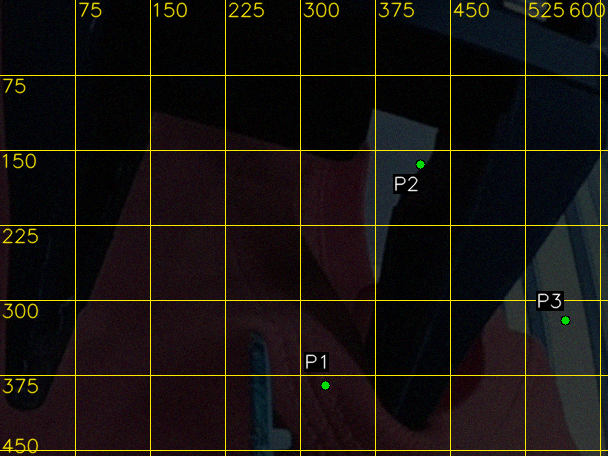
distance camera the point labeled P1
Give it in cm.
12.4 centimeters

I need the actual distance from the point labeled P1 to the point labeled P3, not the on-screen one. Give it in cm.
15.8 centimeters

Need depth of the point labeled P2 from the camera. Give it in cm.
26.6 centimeters

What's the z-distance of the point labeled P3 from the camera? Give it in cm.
24.4 centimeters

